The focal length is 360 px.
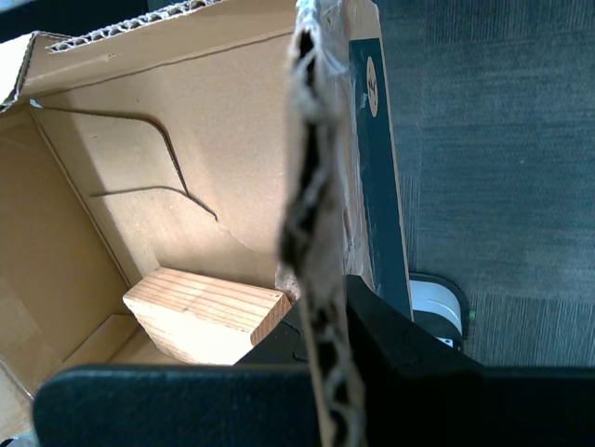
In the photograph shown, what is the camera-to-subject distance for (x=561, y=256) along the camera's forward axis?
1.605ft

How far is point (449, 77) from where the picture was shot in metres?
0.477

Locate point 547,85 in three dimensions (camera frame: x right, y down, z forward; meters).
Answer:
(0.303, -0.173, 0.444)

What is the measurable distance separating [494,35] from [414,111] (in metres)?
0.127

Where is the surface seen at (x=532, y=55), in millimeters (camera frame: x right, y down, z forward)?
(282, -209, 440)

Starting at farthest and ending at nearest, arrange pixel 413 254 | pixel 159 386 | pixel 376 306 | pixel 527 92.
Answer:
pixel 413 254, pixel 527 92, pixel 376 306, pixel 159 386

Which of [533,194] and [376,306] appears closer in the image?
[376,306]

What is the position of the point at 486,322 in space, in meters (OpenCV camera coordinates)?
(0.279, 0.149, 0.546)

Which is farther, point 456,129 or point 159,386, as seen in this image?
point 456,129

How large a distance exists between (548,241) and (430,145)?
0.208 meters

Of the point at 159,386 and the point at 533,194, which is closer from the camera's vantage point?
the point at 159,386

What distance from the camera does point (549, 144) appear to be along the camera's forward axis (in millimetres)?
461

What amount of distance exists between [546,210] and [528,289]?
116 millimetres

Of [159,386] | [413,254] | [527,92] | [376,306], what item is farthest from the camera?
[413,254]

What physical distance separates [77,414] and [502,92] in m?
0.543

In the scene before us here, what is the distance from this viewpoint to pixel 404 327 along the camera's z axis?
2.84 inches

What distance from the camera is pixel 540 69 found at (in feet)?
1.447

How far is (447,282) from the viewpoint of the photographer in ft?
1.794

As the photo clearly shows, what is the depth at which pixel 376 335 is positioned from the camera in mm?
68

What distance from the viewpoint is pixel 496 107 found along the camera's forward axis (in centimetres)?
47.0

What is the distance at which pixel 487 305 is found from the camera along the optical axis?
0.540 meters

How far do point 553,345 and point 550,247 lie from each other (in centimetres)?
15.0
